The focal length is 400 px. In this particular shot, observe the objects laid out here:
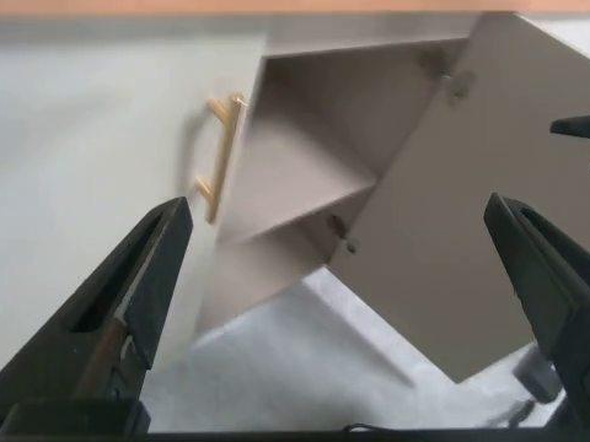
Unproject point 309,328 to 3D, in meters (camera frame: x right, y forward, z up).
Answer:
(0.036, 0.956, -0.259)

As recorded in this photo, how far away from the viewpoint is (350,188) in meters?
0.673

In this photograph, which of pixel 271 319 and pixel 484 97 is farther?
pixel 271 319

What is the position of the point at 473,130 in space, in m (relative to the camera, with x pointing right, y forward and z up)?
(0.271, 0.589, 0.137)

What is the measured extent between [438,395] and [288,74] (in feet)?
2.790

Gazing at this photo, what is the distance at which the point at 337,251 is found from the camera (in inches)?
35.68

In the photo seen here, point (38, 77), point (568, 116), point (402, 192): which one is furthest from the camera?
point (402, 192)

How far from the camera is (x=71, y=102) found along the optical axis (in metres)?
0.283

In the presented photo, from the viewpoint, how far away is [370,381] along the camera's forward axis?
3.075ft

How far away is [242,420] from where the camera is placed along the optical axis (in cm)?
79.4

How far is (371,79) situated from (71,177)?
54.1 centimetres

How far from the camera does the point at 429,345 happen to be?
0.806 meters

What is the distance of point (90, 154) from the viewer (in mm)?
321

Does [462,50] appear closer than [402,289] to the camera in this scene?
Yes

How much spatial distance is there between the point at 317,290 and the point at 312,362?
18.5 centimetres

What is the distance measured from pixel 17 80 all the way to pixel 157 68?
0.091 meters

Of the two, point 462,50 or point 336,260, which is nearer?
point 462,50

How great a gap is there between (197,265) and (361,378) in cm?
57.7

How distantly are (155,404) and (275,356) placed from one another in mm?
264

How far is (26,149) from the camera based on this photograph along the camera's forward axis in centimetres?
28.5

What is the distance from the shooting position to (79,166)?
323 mm

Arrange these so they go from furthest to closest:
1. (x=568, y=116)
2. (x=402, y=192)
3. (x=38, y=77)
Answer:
1. (x=402, y=192)
2. (x=568, y=116)
3. (x=38, y=77)

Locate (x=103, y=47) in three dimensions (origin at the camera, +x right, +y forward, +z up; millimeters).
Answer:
(-127, 269, 116)
